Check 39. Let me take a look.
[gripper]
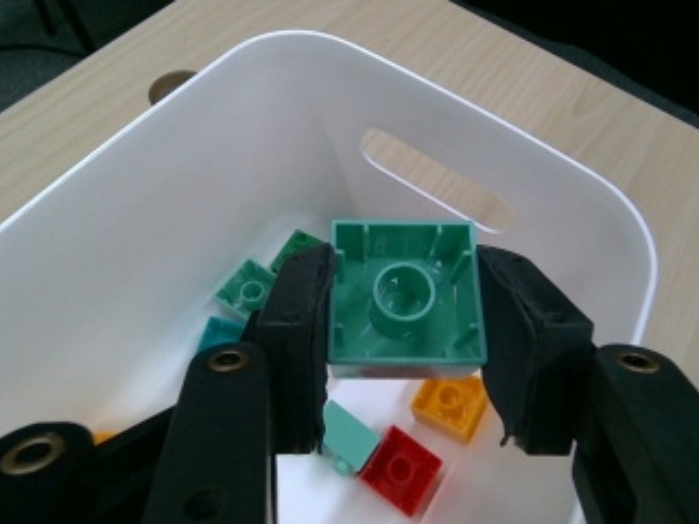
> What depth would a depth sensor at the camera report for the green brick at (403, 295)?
9.6 centimetres
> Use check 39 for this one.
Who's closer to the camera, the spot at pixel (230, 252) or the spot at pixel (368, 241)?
the spot at pixel (368, 241)
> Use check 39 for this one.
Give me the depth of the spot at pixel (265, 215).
28.6 centimetres
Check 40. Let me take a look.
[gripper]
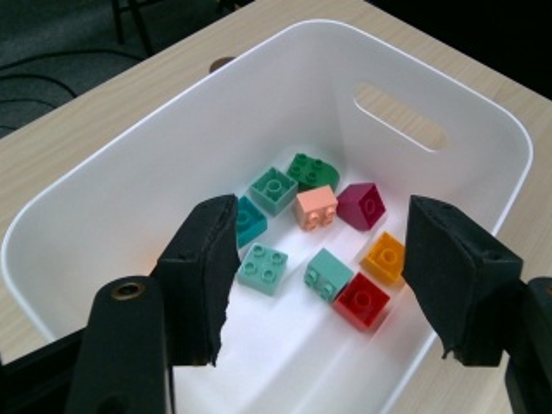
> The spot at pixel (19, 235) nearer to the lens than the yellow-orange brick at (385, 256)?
yes
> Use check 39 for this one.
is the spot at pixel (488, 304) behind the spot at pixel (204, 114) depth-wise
no
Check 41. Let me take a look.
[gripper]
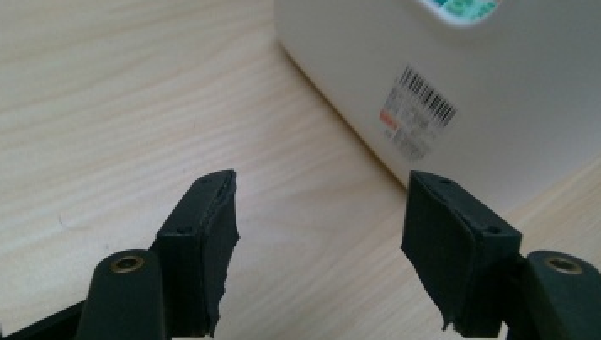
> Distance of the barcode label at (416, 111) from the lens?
13.8 centimetres
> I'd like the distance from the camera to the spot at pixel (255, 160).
18.0 centimetres
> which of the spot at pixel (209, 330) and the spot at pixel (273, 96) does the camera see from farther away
the spot at pixel (273, 96)
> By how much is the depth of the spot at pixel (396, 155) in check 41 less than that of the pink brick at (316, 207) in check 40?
15.3 centimetres
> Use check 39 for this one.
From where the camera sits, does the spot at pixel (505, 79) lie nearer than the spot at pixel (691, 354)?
no
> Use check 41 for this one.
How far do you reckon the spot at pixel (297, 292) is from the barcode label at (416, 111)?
8.5 centimetres
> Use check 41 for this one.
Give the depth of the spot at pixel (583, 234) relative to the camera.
18.0 centimetres
